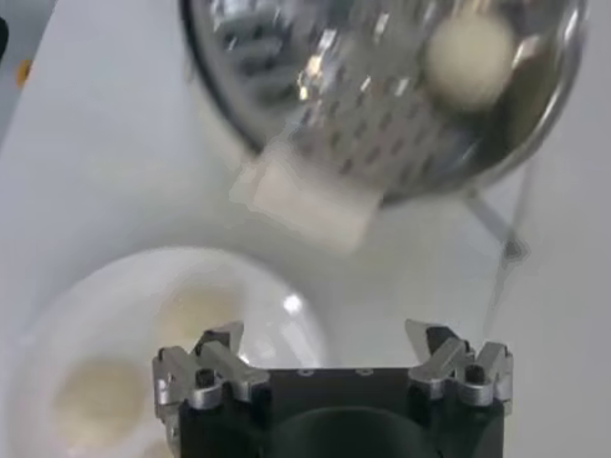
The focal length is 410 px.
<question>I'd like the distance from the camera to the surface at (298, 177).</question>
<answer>about 255mm</answer>
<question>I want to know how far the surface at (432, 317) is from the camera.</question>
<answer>about 516mm</answer>
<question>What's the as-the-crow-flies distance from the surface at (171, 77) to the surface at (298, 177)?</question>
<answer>about 248mm</answer>
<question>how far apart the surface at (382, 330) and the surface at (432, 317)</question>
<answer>about 71mm</answer>
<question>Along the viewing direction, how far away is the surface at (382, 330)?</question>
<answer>about 494mm</answer>
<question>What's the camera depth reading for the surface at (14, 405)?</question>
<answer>about 367mm</answer>
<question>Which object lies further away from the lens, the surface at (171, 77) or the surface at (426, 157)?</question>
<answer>the surface at (171, 77)</answer>
